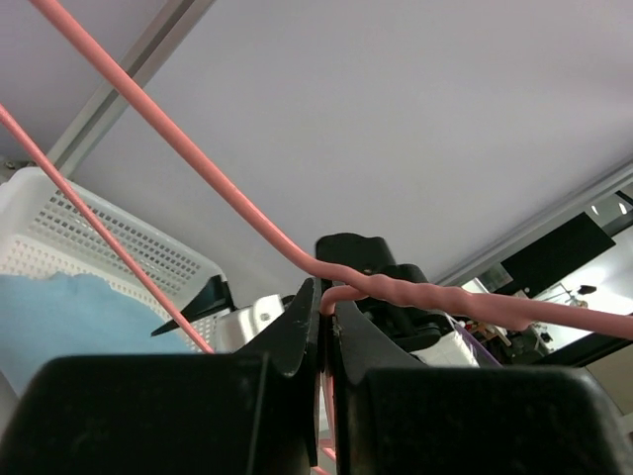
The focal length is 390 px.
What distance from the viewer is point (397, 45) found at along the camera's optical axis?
545 millimetres

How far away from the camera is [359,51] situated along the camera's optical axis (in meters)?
0.545

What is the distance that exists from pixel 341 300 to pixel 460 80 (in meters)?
0.571

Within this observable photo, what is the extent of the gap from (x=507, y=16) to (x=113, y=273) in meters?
0.719

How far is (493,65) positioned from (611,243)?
504 mm

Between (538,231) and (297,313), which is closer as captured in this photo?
(297,313)

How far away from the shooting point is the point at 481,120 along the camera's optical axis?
0.628 meters

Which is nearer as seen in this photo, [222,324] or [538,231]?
[222,324]

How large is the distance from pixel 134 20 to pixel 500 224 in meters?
0.708

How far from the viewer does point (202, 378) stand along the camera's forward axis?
0.033 metres

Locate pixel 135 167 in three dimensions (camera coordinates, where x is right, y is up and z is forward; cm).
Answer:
(-30.1, 11.4, 62.3)

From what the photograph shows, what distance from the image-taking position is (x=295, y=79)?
561 millimetres

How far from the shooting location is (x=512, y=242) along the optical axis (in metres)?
0.776

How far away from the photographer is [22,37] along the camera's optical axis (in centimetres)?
52.4

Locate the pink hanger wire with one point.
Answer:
(415, 295)

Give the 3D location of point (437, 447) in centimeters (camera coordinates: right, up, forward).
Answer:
(0.9, -1.6, 2.9)

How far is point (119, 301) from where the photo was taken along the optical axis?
51.8cm

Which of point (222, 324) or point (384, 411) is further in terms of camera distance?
point (222, 324)
